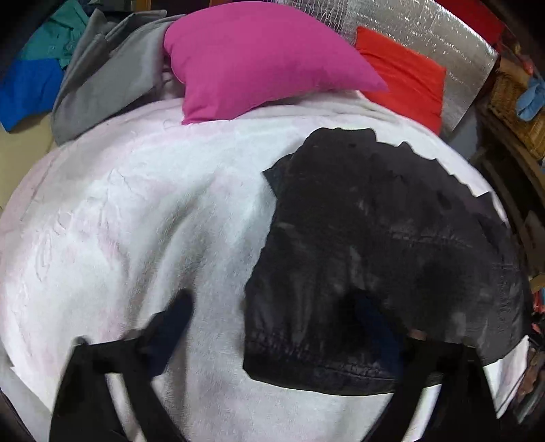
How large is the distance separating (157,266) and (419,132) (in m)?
0.670

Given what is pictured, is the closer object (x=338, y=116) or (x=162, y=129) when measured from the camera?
(x=162, y=129)

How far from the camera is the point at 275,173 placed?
0.727 feet

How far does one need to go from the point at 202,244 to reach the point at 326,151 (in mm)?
147

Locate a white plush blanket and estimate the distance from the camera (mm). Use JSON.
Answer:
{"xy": [143, 238], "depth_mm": 166}

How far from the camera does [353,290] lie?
115mm

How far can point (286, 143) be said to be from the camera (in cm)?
27.0

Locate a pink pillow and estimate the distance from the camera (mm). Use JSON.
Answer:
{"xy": [258, 57], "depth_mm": 234}

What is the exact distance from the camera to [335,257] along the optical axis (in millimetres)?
126

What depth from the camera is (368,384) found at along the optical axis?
9.0cm

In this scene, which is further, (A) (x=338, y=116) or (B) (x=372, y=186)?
(A) (x=338, y=116)

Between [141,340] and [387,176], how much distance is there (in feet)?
0.790

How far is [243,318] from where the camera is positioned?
146 mm

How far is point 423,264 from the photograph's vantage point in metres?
0.125

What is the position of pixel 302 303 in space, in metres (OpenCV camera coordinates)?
(0.018, 0.039, 0.112)

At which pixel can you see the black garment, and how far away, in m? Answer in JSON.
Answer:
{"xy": [374, 245], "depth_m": 0.136}

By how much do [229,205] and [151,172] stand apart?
112mm

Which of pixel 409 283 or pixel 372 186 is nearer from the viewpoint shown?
pixel 409 283

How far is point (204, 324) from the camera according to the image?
5.45 inches

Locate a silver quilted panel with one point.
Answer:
[425, 24]

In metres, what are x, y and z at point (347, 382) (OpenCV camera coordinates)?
(0.044, 0.086, 0.092)

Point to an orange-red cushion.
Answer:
(405, 74)
